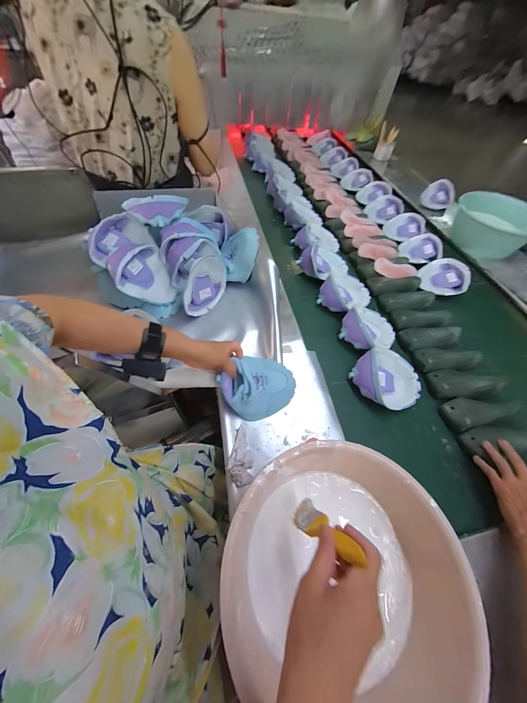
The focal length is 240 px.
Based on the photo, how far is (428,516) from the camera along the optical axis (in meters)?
0.343

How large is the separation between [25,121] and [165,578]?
8.776 ft

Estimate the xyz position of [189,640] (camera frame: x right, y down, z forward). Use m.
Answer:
(-0.101, 0.397, 0.329)

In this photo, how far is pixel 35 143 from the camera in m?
1.690

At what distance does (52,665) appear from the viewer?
0.146 m

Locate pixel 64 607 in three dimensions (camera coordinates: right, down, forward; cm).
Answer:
(-13.0, 16.8, 15.7)

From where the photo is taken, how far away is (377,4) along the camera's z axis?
3.891 ft

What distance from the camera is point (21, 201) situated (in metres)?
0.695

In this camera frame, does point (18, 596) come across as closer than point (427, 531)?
Yes

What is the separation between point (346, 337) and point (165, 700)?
0.684 meters

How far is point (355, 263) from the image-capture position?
0.887 metres

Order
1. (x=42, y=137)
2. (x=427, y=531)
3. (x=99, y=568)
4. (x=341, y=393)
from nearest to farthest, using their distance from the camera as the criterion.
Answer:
(x=99, y=568)
(x=427, y=531)
(x=341, y=393)
(x=42, y=137)

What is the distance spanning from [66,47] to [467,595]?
1.302 metres

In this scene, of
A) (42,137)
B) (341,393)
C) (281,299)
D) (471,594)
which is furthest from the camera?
(42,137)

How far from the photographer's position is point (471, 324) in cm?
74.7

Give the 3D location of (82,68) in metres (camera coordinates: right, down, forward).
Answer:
(-0.454, -0.712, 0.602)

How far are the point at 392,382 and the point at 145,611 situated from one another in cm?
59.0

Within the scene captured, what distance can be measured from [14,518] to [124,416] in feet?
1.190

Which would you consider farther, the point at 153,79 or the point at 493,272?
the point at 493,272

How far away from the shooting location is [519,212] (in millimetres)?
948

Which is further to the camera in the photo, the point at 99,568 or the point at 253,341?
the point at 253,341

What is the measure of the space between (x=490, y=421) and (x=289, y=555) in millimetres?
554

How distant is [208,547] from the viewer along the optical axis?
16.84 inches
